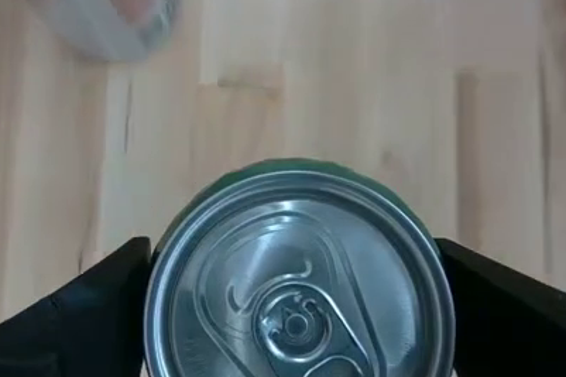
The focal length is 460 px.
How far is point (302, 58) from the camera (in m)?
0.233
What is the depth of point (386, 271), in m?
0.088
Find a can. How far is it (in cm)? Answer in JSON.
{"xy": [299, 315], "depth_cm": 8.7}
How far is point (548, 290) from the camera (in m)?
0.080
